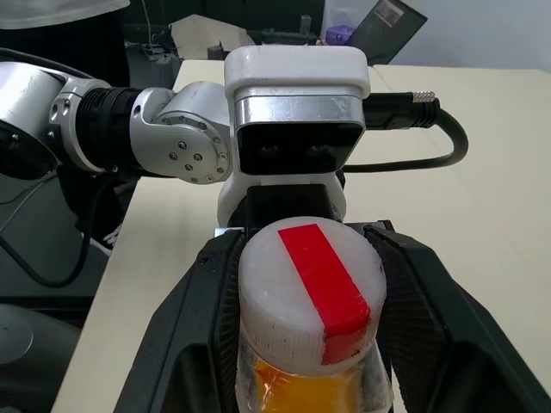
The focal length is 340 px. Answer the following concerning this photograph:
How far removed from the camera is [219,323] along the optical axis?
0.064 metres

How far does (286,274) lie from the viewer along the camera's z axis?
0.080 m

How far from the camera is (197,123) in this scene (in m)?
0.200

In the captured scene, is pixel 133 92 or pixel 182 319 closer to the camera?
pixel 182 319

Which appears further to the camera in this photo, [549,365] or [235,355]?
[549,365]

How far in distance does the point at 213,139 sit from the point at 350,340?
158 millimetres

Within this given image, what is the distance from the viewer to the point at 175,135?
20.4 cm

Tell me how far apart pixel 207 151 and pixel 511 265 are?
0.958 feet

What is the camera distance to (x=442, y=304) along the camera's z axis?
0.064 m

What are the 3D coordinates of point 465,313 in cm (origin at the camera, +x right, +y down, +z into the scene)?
(3.7, 2.0, 6.3)

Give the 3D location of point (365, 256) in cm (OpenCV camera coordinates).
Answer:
(2.4, 1.2, 8.4)

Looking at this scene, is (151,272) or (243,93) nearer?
(243,93)

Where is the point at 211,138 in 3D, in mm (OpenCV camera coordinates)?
(-36, -42, 204)

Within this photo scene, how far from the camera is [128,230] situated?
318 mm

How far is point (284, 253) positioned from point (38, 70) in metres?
0.236

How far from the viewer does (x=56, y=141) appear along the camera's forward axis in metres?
0.226

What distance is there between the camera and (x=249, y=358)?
8.8 centimetres

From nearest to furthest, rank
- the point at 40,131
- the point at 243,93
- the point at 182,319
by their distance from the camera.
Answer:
the point at 182,319, the point at 243,93, the point at 40,131

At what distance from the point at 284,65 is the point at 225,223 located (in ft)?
0.329

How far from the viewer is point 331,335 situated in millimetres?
70

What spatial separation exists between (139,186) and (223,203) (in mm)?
230

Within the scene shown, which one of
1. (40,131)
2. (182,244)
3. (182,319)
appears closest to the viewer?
(182,319)

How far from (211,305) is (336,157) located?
0.246ft
